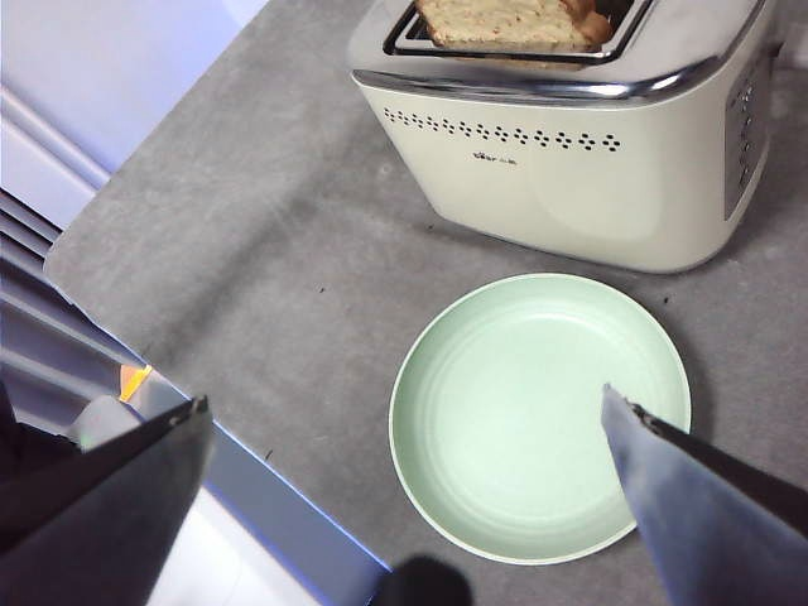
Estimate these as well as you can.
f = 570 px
Prompt: Estimate the left/right move needed to align the gripper with the plate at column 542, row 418. I need it in centimeters.
Response: right: 8.9

Prompt: Distance the end effector must still advance to draw even with the plate? I need it in centimeters.
Response: 22.0

